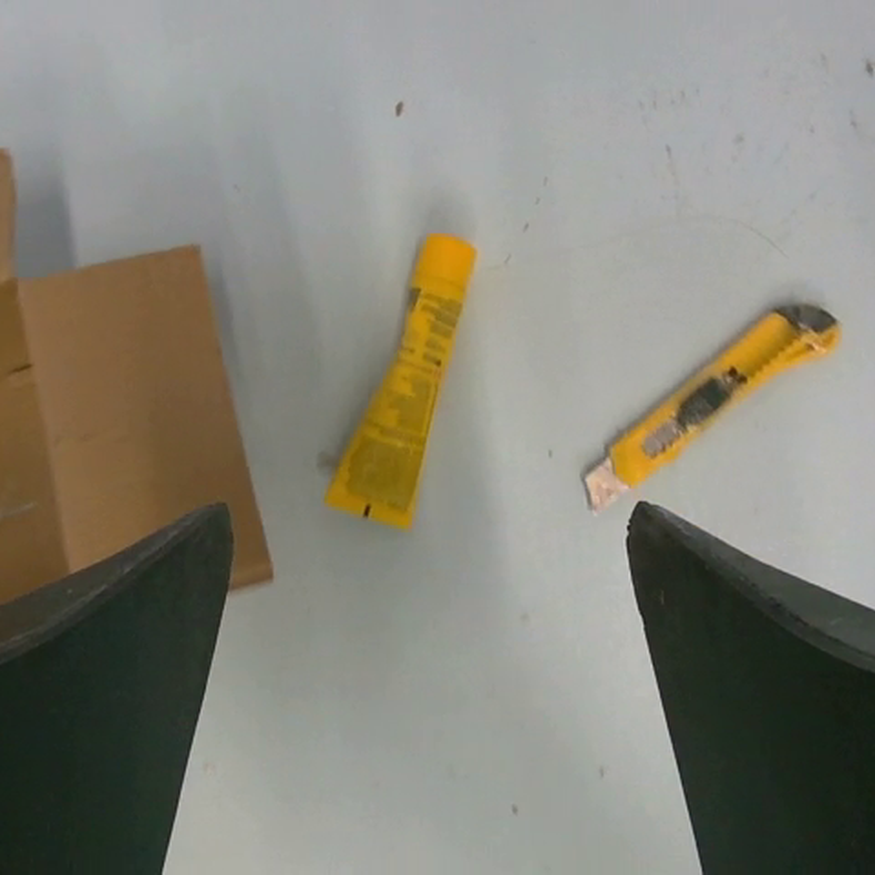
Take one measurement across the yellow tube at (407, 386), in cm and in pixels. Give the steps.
Real size ≈ 15.1 cm
Endpoints: (366, 516), (455, 237)
Size in the image = √((455 − 366)² + (516 − 237)²) = 293 px
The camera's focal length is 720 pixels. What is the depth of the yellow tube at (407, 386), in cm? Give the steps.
Distance from the camera = focal length × real size / size in the image = 720 × 15.1 / 293 = 37.1 cm
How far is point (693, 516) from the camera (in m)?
0.353
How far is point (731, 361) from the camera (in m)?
0.351
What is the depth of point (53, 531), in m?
0.404
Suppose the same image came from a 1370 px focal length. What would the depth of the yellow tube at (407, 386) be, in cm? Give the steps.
Distance from the camera = focal length × real size / size in the image = 1370 × 15.1 / 293 = 70.6 cm
